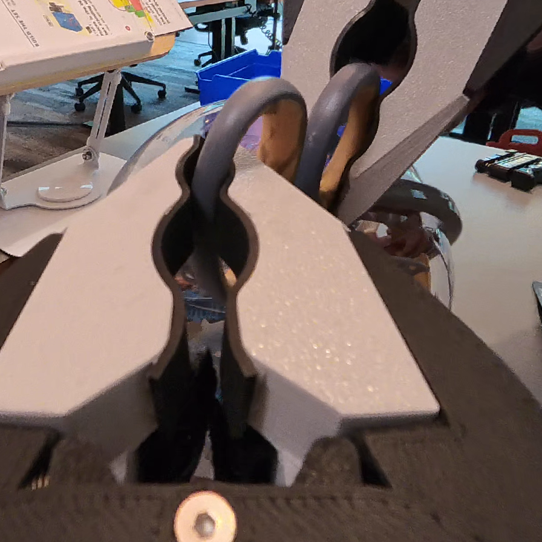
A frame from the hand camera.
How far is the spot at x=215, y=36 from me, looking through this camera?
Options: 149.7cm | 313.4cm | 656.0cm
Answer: 313.4cm
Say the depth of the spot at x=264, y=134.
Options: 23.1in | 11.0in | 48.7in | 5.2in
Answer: 5.2in
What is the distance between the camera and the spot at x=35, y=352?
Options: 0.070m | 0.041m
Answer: 0.070m
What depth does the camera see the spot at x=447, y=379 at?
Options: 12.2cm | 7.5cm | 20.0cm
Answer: 7.5cm
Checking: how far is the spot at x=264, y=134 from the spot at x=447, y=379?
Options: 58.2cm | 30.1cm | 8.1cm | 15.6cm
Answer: 8.1cm
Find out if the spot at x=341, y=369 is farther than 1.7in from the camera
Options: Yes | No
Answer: Yes
